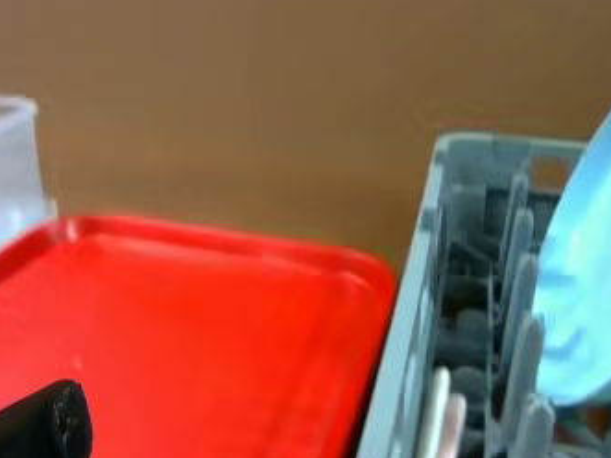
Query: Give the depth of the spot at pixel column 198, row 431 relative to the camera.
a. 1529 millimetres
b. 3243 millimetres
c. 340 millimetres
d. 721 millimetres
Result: c
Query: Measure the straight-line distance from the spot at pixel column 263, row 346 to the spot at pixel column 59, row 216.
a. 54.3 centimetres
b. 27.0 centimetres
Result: b
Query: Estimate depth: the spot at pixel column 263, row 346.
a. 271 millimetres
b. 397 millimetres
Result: b
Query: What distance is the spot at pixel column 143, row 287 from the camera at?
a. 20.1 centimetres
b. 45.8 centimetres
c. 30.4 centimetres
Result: b
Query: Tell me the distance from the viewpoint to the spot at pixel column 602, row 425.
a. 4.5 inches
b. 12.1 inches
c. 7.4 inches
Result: b
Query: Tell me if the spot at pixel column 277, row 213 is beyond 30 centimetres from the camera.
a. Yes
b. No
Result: a
